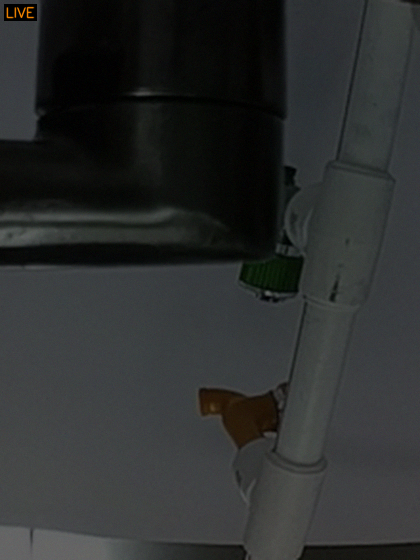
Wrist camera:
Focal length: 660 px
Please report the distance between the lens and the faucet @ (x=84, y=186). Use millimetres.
59 millimetres

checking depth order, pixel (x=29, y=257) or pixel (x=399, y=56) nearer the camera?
Pixel (x=29, y=257)

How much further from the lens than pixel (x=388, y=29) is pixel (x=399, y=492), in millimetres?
546 millimetres

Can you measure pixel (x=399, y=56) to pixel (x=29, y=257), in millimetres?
250 millimetres

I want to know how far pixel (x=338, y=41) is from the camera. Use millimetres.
637 millimetres

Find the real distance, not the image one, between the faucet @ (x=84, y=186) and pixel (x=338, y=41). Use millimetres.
641 millimetres

